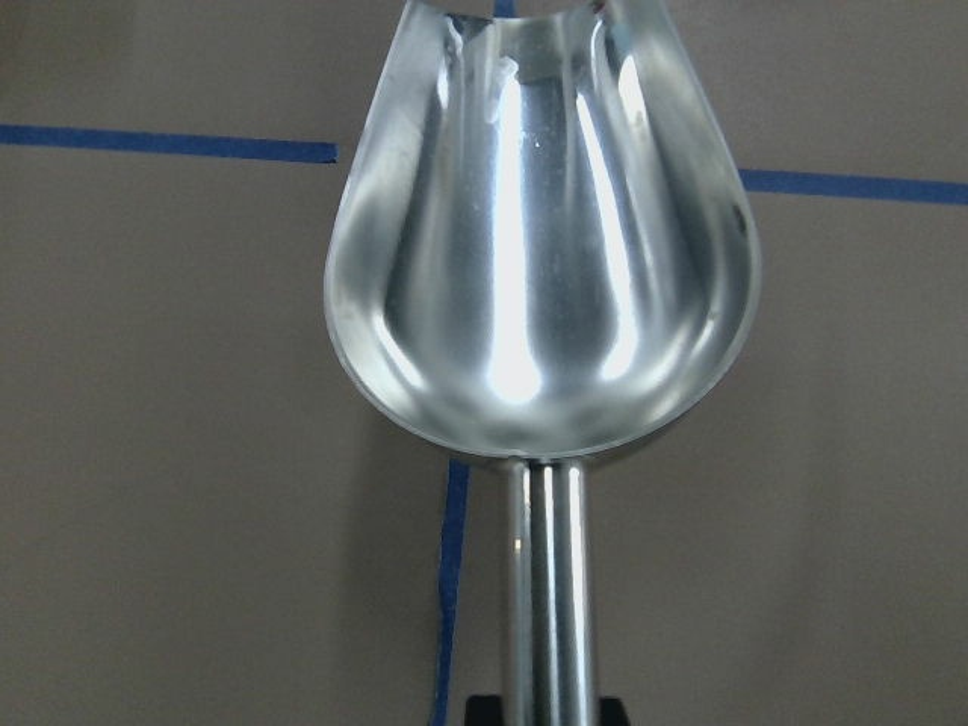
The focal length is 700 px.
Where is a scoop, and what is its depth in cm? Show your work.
Position in the image: (542, 265)
Edges: (325, 279), (698, 398)
Span in the image = sqrt((698 - 325)**2 + (398 - 279)**2) = 392 px
Actual span ~ 10.2 cm
Depth = focal length * actual span / span in the image = 700 * 10.2 / 392 = 18.2 cm
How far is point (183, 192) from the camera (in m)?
0.330
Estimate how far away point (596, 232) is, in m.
0.197
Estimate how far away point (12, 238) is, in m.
0.333
